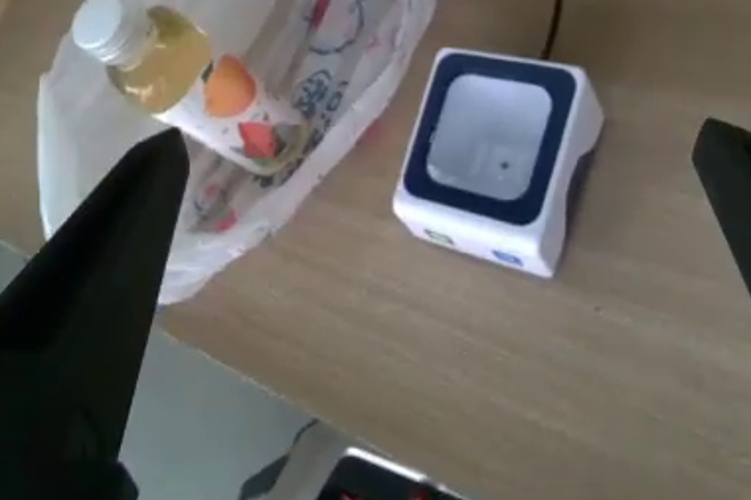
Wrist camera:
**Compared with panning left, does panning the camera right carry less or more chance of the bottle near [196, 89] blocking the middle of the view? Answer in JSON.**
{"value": "less"}

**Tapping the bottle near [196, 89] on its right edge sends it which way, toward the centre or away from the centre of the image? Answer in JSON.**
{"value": "away from the centre"}

